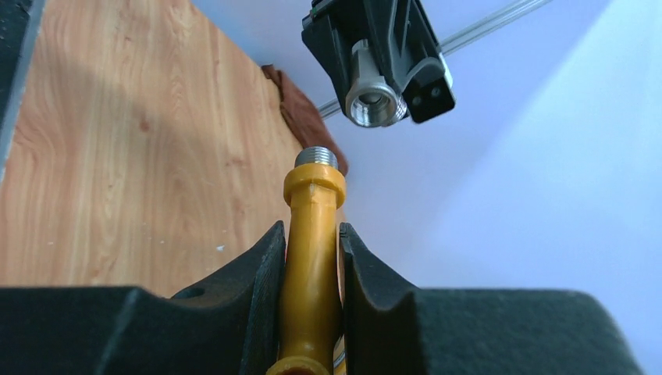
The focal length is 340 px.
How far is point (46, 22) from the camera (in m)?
0.335
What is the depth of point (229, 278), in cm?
8.4
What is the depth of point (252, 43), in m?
0.752
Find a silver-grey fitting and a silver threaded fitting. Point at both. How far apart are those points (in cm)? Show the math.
Silver-grey fitting: at (375, 105), depth ≈ 17.8 cm
Silver threaded fitting: at (315, 154), depth ≈ 14.9 cm
Difference across the image ≈ 4.2 cm
Depth difference = 17.8 − 14.9 = 2.9 cm
Straight-line distance = √(difference across the image² + depth difference²) = √(4.2² + 2.9²) = 5.1 cm
